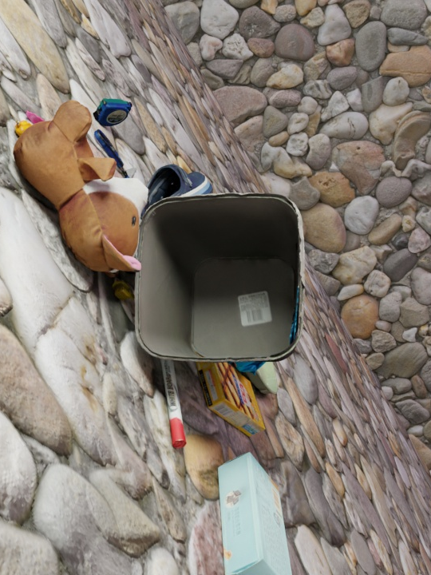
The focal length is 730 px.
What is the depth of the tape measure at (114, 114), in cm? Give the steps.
Edges: (93, 113), (129, 113)
Real size across the line of sight ≈ 6.1 cm
Size in pixels = 129 − 93 = 36 px
Depth = focal length × real size / size in pixels = 730 × 6.1 / 36 = 123.7 cm
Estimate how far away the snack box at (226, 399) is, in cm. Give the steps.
Edges: (223, 362), (248, 436)
Real size across the line of sight ≈ 11.6 cm
Size in pixels = √((248 − 223)² + (436 − 362)²) = 78 px
Depth = focal length × real size / size in pixels = 730 × 11.6 / 78 = 108.6 cm
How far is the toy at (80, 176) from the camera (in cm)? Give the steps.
Edges: (39, 121), (140, 270)
Real size across the line of sight ≈ 20.6 cm
Size in pixels = √((140 − 39)² + (270 − 121)²) = 180 px
Depth = focal length × real size / size in pixels = 730 × 20.6 / 180 = 83.5 cm
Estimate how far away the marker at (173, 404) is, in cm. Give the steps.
Edges: (167, 359), (179, 449)
Real size across the line of sight ≈ 11.0 cm
Size in pixels = √((179 − 167)² + (449 − 359)²) = 91 px
Depth = focal length × real size / size in pixels = 730 × 11.0 / 91 = 88.2 cm
